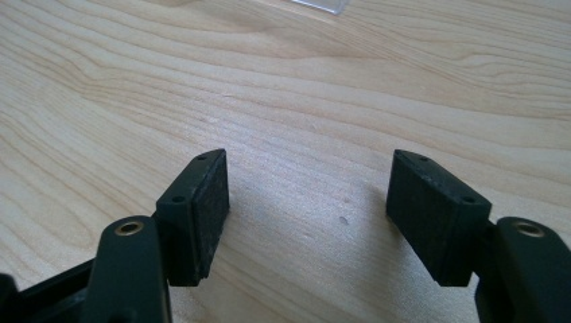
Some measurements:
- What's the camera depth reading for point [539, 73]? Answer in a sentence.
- The camera is 5.7 inches from point [539, 73].
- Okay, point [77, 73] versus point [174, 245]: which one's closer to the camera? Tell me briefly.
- Point [174, 245], it seems.
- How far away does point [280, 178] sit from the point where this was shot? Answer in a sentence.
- The depth is 4.6 inches.
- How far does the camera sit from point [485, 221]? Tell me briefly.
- 2.6 inches, roughly.
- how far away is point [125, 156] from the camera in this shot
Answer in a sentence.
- The camera is 4.7 inches from point [125, 156].
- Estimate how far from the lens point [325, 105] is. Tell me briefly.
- Approximately 5.3 inches.
